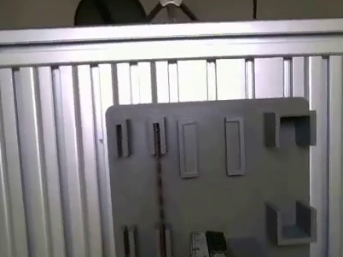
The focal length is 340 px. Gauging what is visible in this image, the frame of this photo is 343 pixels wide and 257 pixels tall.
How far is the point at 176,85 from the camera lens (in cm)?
35.1

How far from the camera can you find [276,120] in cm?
30.6

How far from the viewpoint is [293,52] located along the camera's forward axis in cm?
34.9

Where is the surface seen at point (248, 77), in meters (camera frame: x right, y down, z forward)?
(0.079, -0.052, 0.350)

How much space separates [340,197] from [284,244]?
9.0 cm

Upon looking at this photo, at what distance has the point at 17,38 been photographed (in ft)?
1.141

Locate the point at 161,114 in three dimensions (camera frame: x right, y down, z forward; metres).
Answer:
(-0.010, -0.013, 0.339)

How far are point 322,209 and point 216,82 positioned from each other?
7.00 inches

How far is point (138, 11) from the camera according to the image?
110.1cm

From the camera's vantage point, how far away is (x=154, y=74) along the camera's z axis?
351 mm

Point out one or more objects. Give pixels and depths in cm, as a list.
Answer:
- grey slotted holder (247, 197): 34.2 cm

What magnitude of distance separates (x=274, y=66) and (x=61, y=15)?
3.149 ft

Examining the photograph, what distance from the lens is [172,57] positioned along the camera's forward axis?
348 mm

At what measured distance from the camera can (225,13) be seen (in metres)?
1.128

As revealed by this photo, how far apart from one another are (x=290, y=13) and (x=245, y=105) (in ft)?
3.051
